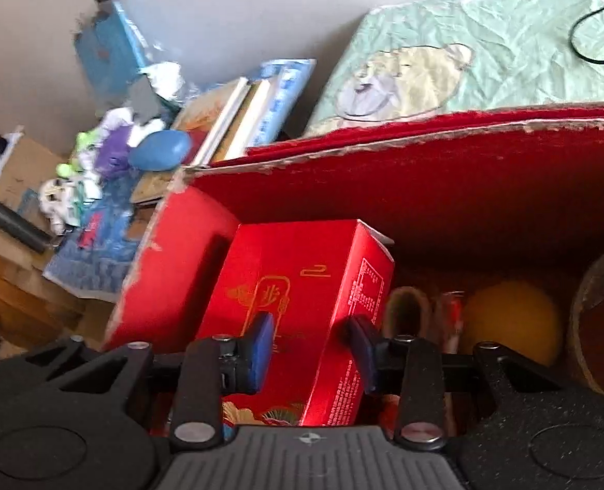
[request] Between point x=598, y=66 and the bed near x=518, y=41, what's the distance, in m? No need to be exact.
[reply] 0.09
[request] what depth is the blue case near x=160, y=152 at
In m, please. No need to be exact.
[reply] 0.49
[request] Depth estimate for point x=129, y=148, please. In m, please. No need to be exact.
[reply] 0.66
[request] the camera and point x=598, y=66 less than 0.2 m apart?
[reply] no
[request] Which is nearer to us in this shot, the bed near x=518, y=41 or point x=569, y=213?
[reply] point x=569, y=213
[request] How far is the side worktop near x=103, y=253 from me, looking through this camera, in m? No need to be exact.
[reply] 0.55
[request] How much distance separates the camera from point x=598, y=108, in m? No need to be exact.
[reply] 0.10
